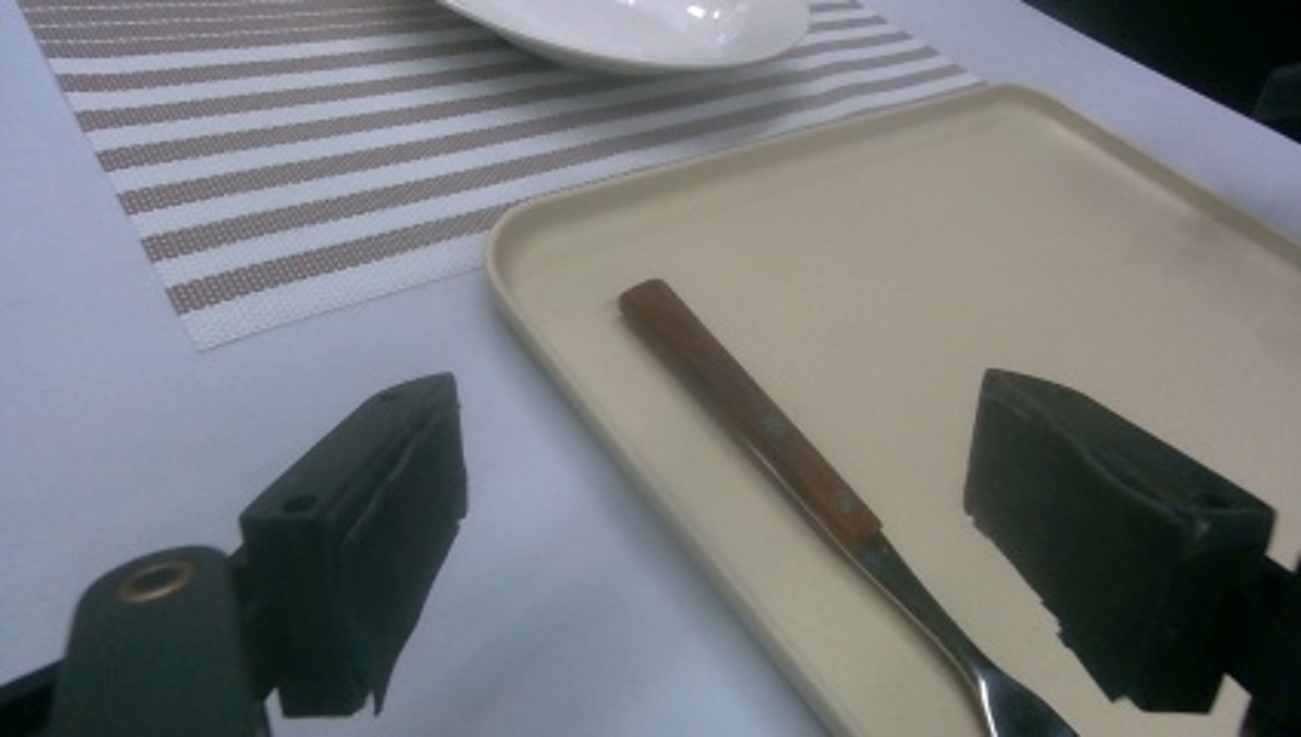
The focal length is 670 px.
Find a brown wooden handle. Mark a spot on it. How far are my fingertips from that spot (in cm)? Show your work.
Where the fingertips would meet: pixel (707, 413), depth: about 11.4 cm
Brown wooden handle: pixel (667, 323), depth: about 20.3 cm
Forward = object depth - fingertip depth = 20.3 - 11.4 = 8.9 cm
Right of the fingertips: about -0.5 cm
Down from the fingertips: about -2.1 cm
Total distance = sqrt(forward^2 + right^2 + down^2) = sqrt(8.9^2 + (-0.5)^2 + (-2.1)^2) = 9.2 cm
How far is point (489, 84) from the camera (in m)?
0.28
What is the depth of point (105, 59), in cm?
23.9
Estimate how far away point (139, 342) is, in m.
0.17
